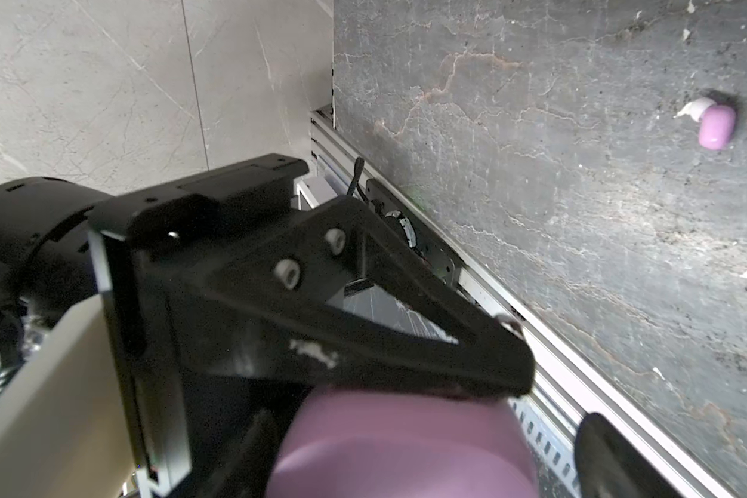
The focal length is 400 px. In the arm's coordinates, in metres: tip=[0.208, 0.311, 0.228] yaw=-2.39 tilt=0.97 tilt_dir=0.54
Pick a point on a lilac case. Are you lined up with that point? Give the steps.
Lilac case: at (406, 480)
Spot straight below the gripper: (422, 429)
Gap right in the image ≈ 0.011 m (as if seen from straight overhead; perspective puts the point's pixel left of the landing spot)
Gap up in the image ≈ 0.003 m
Image right, in the arm's axes = (cos(yaw), sin(yaw)) = (cos(-2.39), sin(-2.39)) = (-0.731, -0.683)
Image up, in the arm's axes = (-sin(yaw), cos(yaw)) = (0.683, -0.731)
Move = gap right · image right + gap up · image up = 0.011 · (-0.731, -0.683) + 0.003 · (0.683, -0.731) = (-0.006, -0.010) m
Target = tip + move = (0.208, 0.311) + (-0.006, -0.010) = (0.202, 0.301) m
Distance to move = √((-0.006)² + (-0.010)²) = 0.012 m
Lined up (within 0.02 m)? 0.012 < 0.02, so yes
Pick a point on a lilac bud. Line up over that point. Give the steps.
Lilac bud: at (716, 130)
Spot straight below the gripper: (422, 429)
Gap right in the image ≈ -0.019 m (as if seen from straight overhead; perspective puts the point's pixel right of the landing spot)
Gap up in the image ≈ 0.048 m
Image right, in the arm's axes = (cos(yaw), sin(yaw)) = (cos(-2.39), sin(-2.39)) = (-0.731, -0.683)
Image up, in the arm's axes = (-sin(yaw), cos(yaw)) = (0.683, -0.731)
Move = gap right · image right + gap up · image up = -0.019 · (-0.731, -0.683) + 0.048 · (0.683, -0.731) = (0.047, -0.022) m
Target = tip + move = (0.208, 0.311) + (0.047, -0.022) = (0.255, 0.289) m
Distance to move = √(0.047² + (-0.022)²) = 0.052 m
Already lined up (within 0.02 m)? 0.052 ≥ 0.02, so no
